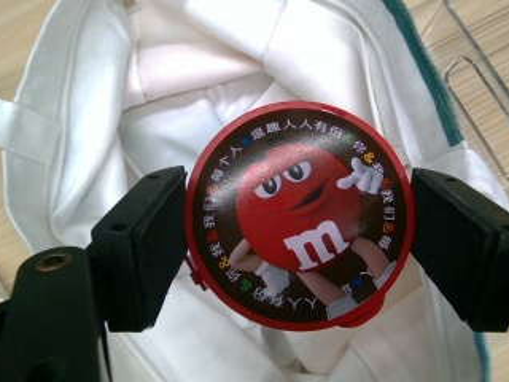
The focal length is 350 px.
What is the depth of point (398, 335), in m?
0.186
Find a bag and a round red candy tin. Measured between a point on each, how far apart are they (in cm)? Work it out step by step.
Bag: at (147, 72), depth: about 23.7 cm
Round red candy tin: at (299, 218), depth: about 9.5 cm
Offset across the image: about 13.0 cm
Depth offset = 23.7 - 9.5 = 14.2 cm
Straight-line distance = sqrt(offset across the image^2 + depth offset^2) = sqrt(13.0^2 + 14.2^2) = 19.3 cm
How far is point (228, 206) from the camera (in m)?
0.097
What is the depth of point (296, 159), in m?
0.096
